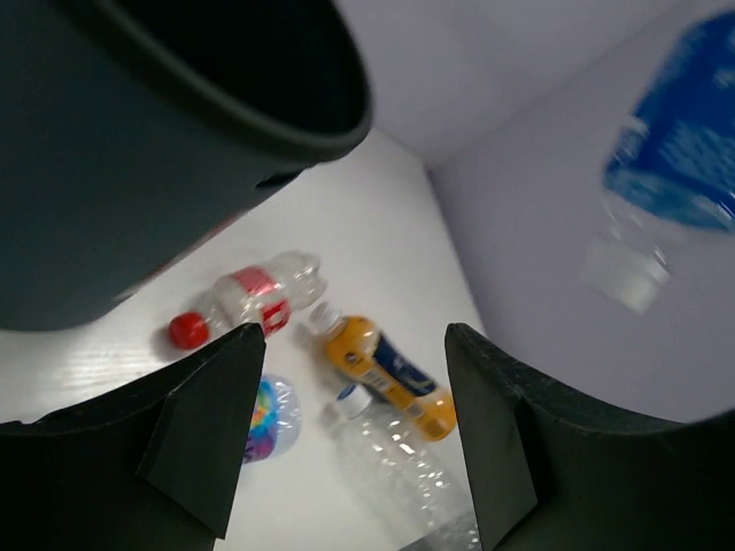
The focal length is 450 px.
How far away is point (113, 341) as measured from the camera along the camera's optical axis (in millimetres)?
329

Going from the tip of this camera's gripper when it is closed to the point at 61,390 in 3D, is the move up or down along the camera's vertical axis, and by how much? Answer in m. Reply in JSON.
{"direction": "down", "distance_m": 0.055}

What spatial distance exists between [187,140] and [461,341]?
0.114 m

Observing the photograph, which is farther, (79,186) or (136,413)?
(79,186)

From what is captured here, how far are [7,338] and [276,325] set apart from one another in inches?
7.53

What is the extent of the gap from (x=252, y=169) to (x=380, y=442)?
0.401 m

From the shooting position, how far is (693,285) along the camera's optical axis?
718mm

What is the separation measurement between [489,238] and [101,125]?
2.881 feet

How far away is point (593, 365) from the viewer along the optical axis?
2.600ft

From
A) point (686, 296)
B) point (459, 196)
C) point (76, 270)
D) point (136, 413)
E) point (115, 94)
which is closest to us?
point (136, 413)

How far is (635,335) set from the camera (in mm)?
759

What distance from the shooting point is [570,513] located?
63 mm

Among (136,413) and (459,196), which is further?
(459,196)

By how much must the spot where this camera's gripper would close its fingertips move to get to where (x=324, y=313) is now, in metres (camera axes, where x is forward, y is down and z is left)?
(0.316, 0.017, 0.042)

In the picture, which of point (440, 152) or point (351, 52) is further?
point (440, 152)

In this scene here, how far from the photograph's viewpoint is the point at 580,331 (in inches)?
32.09

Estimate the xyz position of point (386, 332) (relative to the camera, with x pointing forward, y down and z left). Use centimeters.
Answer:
(61.3, 6.8, -2.1)

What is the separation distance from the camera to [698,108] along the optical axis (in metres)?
0.170

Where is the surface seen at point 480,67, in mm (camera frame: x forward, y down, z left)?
(827, -398, -204)

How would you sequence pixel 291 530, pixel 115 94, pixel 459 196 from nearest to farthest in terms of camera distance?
pixel 115 94
pixel 291 530
pixel 459 196

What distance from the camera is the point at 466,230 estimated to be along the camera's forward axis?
0.996 metres

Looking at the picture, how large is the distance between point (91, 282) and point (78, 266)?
0.021 meters

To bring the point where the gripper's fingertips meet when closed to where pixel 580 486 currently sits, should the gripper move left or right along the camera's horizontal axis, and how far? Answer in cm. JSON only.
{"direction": "right", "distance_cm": 3.3}

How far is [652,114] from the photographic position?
18.2 centimetres

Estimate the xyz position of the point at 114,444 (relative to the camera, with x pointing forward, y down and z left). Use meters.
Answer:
(0.065, 0.024, 0.037)

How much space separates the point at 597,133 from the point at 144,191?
0.884 metres

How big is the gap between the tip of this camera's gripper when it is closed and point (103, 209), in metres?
0.120
